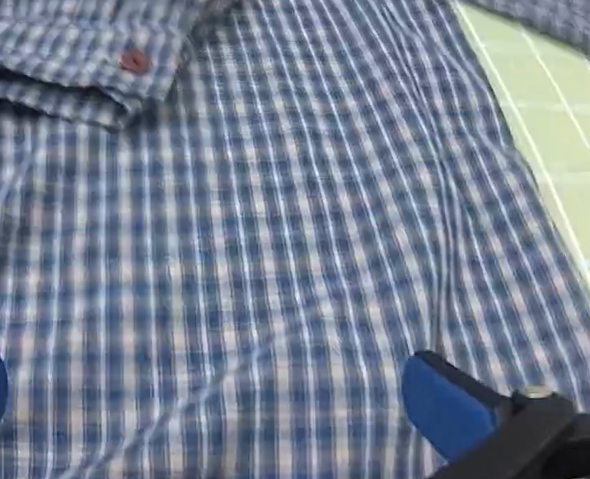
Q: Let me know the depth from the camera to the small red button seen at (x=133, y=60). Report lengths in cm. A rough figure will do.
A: 25 cm
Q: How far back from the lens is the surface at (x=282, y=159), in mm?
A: 241 mm
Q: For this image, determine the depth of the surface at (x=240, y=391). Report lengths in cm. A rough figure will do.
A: 18 cm
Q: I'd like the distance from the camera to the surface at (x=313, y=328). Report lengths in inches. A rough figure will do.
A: 8 in
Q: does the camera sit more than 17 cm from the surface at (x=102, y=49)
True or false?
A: True
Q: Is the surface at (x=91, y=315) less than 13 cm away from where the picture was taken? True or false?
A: False
